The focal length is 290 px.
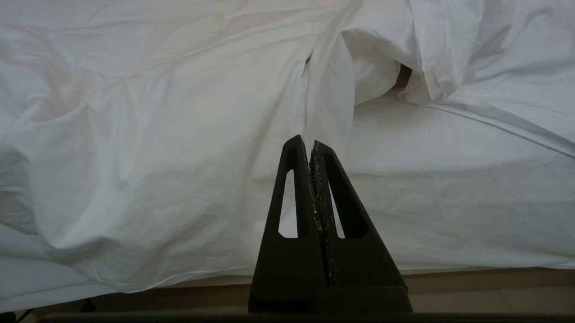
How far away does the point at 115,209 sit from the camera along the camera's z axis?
0.23 meters

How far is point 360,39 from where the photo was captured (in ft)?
0.84

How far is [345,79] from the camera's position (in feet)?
0.83

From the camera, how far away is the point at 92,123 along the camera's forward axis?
23.9 cm

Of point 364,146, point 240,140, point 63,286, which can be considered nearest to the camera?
point 240,140

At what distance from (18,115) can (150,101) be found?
106mm

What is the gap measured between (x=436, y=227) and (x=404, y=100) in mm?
156

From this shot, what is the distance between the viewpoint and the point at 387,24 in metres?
0.26

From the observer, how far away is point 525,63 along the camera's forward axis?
35.4cm

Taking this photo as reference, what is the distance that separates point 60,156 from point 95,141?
26mm

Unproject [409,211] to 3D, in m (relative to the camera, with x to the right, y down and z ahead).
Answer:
(0.123, 0.049, 0.293)

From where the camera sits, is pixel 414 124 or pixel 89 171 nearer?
pixel 89 171

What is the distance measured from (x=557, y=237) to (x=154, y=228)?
49.7cm

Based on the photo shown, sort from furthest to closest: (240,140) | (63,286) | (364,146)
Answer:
1. (63,286)
2. (364,146)
3. (240,140)

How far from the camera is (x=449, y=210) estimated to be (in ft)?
0.96

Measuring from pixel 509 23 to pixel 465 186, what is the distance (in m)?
0.21

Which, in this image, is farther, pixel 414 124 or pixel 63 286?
pixel 63 286

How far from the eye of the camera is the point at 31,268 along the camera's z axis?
0.42m

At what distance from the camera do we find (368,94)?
0.32m

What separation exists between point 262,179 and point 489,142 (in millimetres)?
250

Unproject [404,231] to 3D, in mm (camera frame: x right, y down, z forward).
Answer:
(122, 73, 306)

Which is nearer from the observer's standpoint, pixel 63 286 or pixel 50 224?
pixel 50 224

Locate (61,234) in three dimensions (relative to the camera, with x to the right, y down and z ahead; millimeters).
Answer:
(-188, 60, 237)
